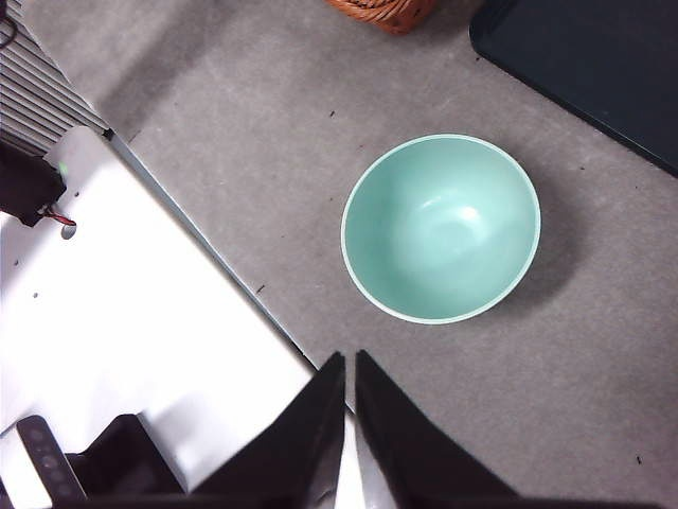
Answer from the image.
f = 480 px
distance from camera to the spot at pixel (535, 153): 34 centimeters
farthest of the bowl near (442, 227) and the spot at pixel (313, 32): the spot at pixel (313, 32)
